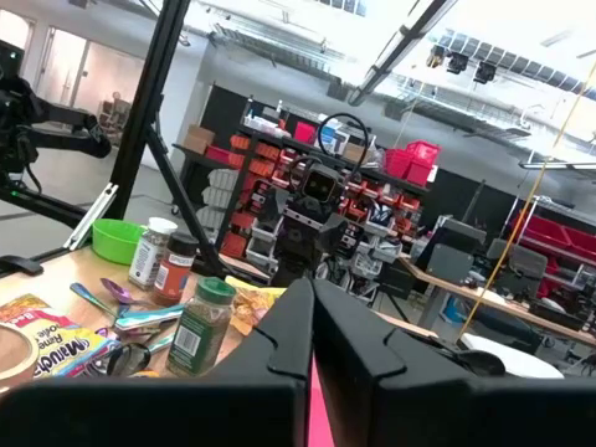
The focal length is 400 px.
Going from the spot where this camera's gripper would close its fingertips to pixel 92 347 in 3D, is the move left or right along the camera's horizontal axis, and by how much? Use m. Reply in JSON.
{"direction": "left", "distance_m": 0.207}

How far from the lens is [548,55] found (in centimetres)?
357.4

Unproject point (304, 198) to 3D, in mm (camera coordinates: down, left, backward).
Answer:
(-40, -10, -636)

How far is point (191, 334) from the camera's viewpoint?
0.424 meters

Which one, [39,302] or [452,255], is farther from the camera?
[452,255]

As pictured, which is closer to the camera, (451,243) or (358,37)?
(451,243)

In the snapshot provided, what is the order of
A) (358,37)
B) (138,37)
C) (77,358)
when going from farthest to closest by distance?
(138,37) > (358,37) > (77,358)

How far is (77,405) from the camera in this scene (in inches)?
1.34

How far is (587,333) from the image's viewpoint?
2456 mm

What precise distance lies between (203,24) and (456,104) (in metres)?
2.966

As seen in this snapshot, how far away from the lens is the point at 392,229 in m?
2.421

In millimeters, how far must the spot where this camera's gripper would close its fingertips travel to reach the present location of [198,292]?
340

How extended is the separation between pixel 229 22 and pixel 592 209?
475.2 cm

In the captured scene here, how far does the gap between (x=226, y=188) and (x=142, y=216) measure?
1.198m

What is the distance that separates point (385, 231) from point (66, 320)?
2106 millimetres

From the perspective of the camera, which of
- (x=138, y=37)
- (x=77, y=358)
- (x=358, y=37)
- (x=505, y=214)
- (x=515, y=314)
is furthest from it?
(x=505, y=214)

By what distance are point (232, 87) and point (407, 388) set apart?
4.984 metres

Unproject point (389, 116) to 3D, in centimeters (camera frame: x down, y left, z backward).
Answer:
(-128.8, -108.5, -492.2)

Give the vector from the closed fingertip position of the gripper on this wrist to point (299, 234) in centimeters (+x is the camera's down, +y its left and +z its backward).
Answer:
(-0.3, 0.1, -52.7)

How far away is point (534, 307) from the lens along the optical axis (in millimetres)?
2507

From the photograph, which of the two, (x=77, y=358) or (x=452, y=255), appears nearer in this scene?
(x=77, y=358)

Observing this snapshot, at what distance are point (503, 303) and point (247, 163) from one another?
177.6cm

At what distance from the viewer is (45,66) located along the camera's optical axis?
165.24 inches

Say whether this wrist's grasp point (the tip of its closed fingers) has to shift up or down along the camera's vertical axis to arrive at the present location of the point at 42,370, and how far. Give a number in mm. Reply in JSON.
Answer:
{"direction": "down", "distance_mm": 106}

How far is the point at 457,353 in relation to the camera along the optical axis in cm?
79.4

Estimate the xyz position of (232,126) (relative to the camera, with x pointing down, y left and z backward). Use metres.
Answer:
(-1.086, 0.732, -4.461)

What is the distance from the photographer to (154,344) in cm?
46.1
